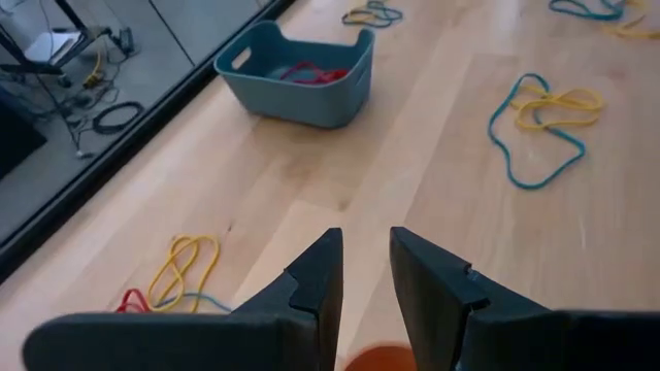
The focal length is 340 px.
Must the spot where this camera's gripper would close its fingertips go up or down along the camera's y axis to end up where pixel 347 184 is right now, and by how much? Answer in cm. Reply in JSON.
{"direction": "up", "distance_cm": 2.3}

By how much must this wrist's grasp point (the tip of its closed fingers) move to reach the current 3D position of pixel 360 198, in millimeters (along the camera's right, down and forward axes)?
(13, -11, 171)

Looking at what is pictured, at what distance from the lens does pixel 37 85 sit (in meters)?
2.230

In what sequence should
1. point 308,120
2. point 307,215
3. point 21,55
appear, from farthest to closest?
point 21,55, point 308,120, point 307,215

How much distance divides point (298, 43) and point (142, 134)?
8.06 inches

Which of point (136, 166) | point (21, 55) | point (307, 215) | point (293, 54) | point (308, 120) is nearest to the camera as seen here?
point (307, 215)

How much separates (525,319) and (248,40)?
40.2 cm

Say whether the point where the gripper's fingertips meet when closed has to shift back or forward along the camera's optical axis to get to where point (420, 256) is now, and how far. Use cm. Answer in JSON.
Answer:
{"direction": "back", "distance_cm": 2.7}

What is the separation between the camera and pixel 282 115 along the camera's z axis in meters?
0.349

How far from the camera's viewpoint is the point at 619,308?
0.653 feet

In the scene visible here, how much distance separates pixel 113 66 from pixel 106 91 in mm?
320

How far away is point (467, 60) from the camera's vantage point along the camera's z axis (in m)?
0.372

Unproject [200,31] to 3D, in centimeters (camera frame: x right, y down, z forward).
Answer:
(-101.9, -121.7, 255.9)

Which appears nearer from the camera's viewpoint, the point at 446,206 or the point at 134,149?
the point at 446,206

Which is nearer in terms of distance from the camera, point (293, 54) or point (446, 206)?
point (446, 206)

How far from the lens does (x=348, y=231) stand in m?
0.263

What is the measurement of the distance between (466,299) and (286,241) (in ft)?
0.709

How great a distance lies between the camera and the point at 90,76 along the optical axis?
2233 millimetres

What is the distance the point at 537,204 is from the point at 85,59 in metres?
3.118

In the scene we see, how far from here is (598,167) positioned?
0.260m

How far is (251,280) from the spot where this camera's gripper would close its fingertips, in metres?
0.167

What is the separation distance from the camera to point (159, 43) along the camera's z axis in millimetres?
2482

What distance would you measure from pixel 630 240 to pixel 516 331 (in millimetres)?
250

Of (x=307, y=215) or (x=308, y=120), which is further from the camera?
(x=308, y=120)

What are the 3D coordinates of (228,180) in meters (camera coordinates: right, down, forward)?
(-0.099, -0.008, 0.319)

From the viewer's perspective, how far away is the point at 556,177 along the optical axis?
0.261 meters

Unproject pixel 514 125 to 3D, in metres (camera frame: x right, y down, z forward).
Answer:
(0.165, -0.058, 0.301)
